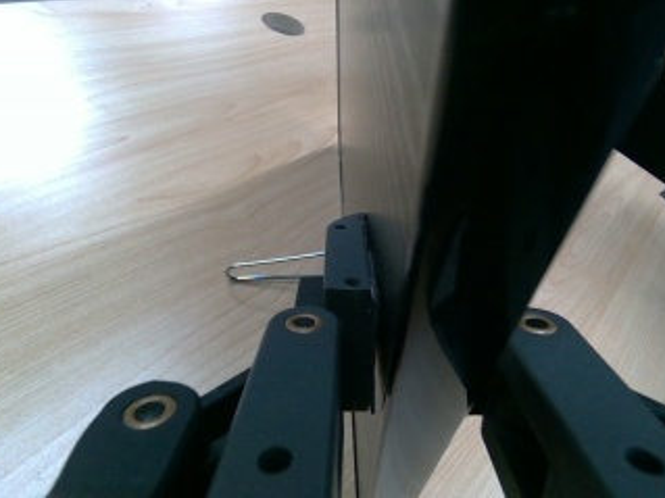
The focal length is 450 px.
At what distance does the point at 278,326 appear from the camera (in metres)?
0.076

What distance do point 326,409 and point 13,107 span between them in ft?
1.161

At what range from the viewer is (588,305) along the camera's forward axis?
35.6 centimetres

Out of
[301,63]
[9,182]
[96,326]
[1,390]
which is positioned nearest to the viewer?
[1,390]

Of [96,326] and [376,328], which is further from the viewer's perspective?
[96,326]

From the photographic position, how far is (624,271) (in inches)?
15.69

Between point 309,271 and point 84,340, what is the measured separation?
132mm

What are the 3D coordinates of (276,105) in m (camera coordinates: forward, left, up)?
(0.402, 0.049, 0.127)

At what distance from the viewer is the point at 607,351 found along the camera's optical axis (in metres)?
0.330

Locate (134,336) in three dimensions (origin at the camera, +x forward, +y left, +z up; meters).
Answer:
(0.238, 0.103, -0.046)

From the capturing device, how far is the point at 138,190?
0.979 ft

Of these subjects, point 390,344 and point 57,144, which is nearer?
point 390,344

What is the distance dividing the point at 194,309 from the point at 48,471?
0.098 metres

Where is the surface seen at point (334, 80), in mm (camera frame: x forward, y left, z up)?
(457, -3, 171)

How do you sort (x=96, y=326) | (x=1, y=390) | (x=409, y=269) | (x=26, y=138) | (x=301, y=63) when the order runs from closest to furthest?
(x=409, y=269) → (x=1, y=390) → (x=96, y=326) → (x=26, y=138) → (x=301, y=63)

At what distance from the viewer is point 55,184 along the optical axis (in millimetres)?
283

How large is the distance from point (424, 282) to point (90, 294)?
0.771 feet

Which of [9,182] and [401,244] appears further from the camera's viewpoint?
[9,182]

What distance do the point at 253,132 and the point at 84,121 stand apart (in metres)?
0.120

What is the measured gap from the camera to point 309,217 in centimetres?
32.7

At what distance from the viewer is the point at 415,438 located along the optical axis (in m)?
0.088

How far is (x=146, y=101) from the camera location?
0.356 meters

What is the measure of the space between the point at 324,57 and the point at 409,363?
46.8cm
